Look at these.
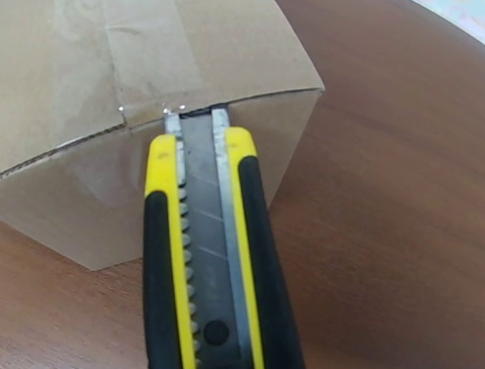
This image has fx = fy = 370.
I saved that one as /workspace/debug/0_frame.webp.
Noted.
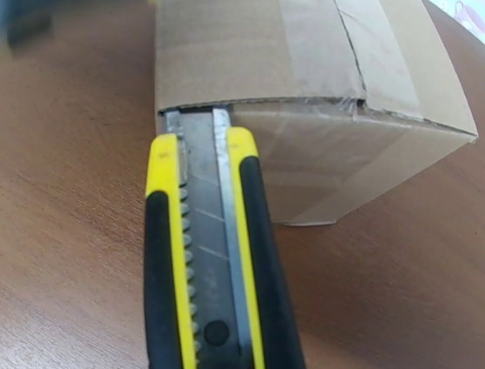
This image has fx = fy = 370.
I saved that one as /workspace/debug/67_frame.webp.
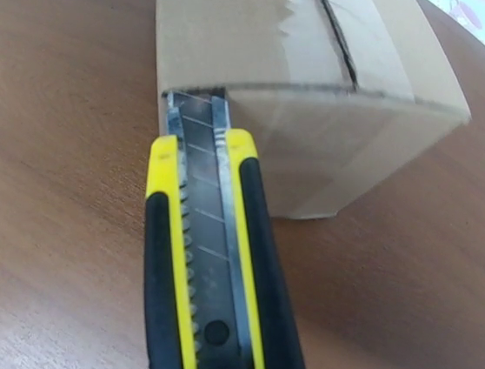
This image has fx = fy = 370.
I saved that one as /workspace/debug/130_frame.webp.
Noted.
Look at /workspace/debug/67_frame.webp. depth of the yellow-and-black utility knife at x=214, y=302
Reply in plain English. Depth: 7.3 cm.
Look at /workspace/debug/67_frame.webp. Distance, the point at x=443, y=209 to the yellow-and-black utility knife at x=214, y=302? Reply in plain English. Roughly 30.5 cm.
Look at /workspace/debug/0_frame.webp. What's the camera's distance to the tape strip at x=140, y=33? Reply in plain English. 11.6 cm from the camera.
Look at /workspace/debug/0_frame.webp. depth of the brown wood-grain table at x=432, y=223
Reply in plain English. I'd say 29.2 cm.
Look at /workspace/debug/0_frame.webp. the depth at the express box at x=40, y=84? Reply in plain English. The express box at x=40, y=84 sits about 10.7 cm away.
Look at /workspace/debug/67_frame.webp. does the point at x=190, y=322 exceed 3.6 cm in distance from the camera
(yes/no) Yes
